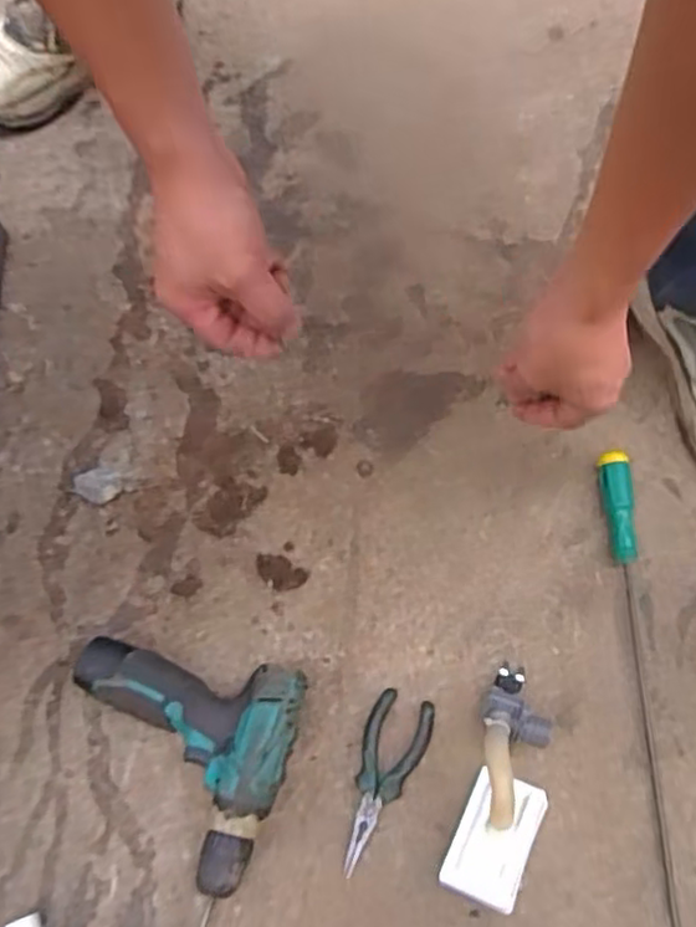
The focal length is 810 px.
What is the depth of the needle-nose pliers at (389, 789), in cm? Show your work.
Edges: (397, 697), (343, 864)
True size parallel to the image plane ≈ 15.4 cm
Size in pixels = sqrt((397 - 343)^2 + (864 - 697)^2) = 176 px
Distance from the camera = focal length * true size / size in pixels = 810 * 15.4 / 176 = 70.9 cm
